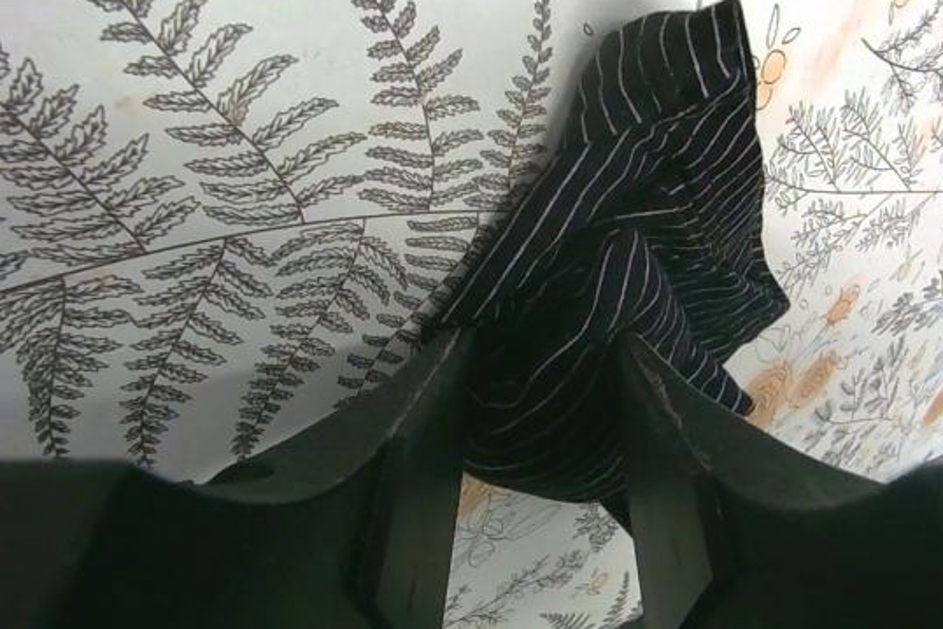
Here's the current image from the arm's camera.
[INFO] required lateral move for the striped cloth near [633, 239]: right
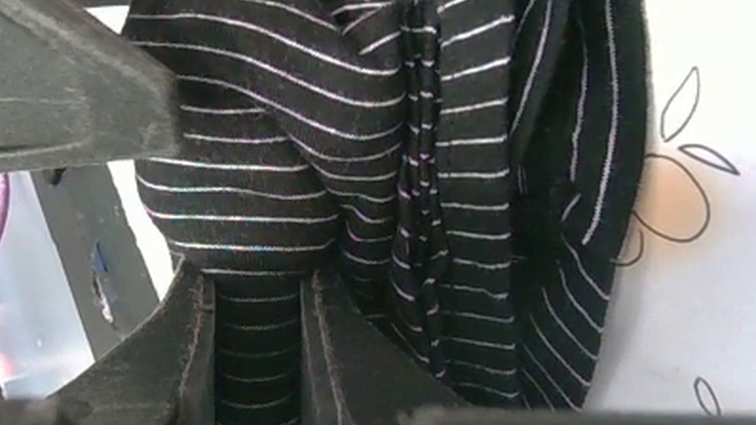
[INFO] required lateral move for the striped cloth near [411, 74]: right
